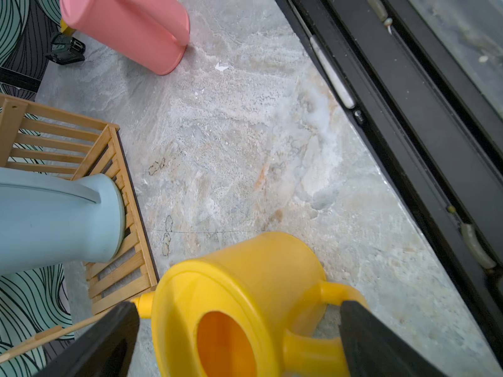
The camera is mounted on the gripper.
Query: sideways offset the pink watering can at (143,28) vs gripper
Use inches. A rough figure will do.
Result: 4in to the left
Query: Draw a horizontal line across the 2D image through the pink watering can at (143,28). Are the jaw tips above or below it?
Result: below
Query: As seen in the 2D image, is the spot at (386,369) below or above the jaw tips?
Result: below
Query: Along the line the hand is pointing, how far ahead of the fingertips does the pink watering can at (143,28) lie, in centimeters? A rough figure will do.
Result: approx. 24cm
